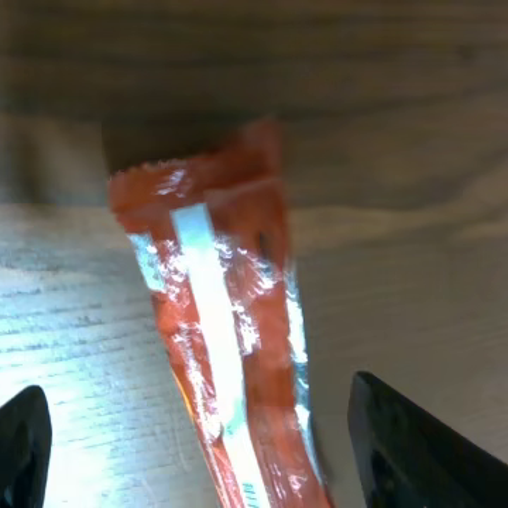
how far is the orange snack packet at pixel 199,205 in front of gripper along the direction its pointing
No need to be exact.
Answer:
5 cm
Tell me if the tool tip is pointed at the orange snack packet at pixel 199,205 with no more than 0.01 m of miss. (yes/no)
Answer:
no
